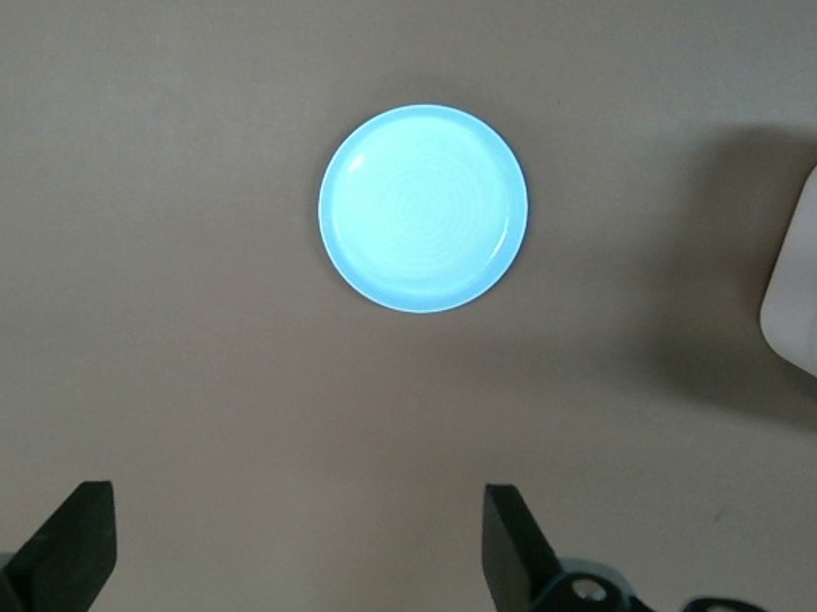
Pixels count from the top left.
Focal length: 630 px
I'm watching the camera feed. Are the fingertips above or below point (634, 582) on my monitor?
above
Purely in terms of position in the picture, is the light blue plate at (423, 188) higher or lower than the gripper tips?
higher
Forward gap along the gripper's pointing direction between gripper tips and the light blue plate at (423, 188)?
41.7 centimeters
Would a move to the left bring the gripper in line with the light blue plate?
nope
